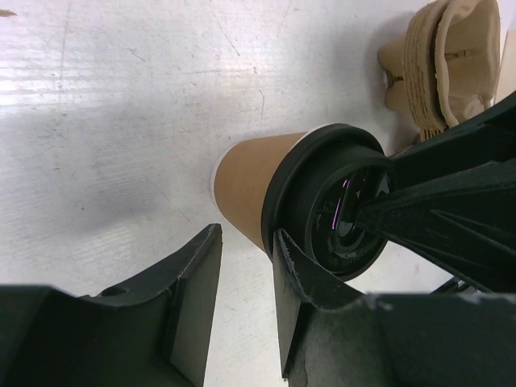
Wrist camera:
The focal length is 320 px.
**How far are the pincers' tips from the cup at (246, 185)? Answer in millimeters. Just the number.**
36

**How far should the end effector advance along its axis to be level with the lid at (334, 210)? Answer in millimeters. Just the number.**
12

